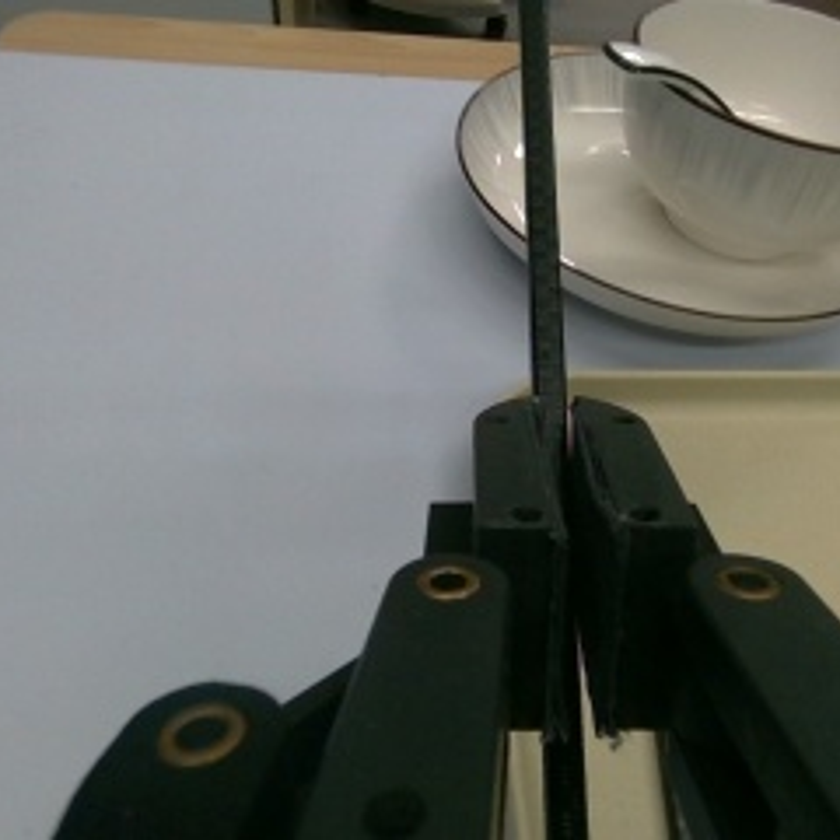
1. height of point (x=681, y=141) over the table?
5.9 cm
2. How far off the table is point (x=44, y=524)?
0.0 cm
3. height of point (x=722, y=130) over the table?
6.9 cm
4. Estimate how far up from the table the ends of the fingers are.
9.0 cm
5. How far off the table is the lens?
18.0 cm
